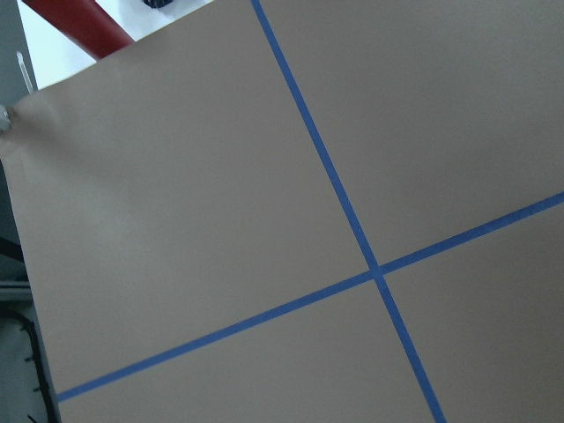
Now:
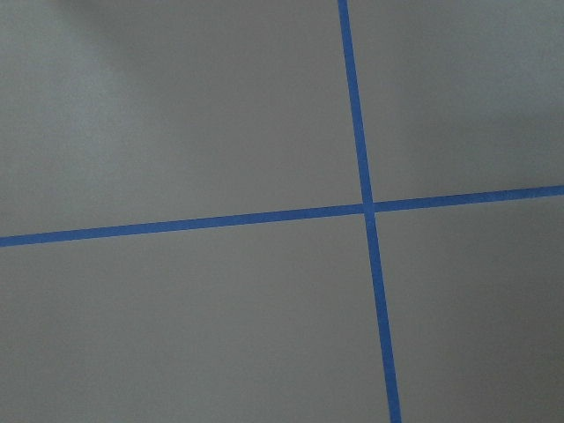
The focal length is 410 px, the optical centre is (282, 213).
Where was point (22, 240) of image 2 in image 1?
[93, 385]
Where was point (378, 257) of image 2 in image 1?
[399, 316]
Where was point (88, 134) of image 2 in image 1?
[119, 277]
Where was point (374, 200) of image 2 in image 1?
[379, 263]
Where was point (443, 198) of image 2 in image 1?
[442, 243]
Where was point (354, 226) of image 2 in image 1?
[368, 293]
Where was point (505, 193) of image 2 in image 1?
[498, 221]
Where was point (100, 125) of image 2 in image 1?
[127, 266]
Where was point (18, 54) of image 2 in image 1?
[44, 225]
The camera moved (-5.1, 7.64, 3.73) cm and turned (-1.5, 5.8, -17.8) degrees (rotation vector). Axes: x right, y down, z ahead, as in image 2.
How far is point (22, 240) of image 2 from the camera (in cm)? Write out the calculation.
In image 1: (93, 385)
Lens distortion: small
With the camera's turn undone = (93, 385) rotated by (1.5, -5.8, 17.8) degrees = (-3, 307)
Parallax in y = 307 - 240 = 67 px
Pixels from centre = 307 - 213 = 94 px
Depth = (focal length * move down - pixels from centre * move ahead) / parallax = (410 * 7.64 - 94 * 3.73) / 67 = (3132.4 - 350.62) / 67 = 2781.78 / 67 = 41.5 cm
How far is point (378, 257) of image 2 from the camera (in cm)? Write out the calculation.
In image 1: (399, 316)
Lens distortion: small
With the camera's turn undone = (399, 316) rotated by (1.5, -5.8, 17.8) degrees = (321, 327)
Parallax in y = 327 - 257 = 70 px
Pixels from centre = 327 - 213 = 114 px
Depth = (focal length * move down - pixels from centre * move ahead) / parallax = (410 * 7.64 - 114 * 3.73) / 70 = (3132.4 - 425.22) / 70 = 2707.18 / 70 = 38.7 cm
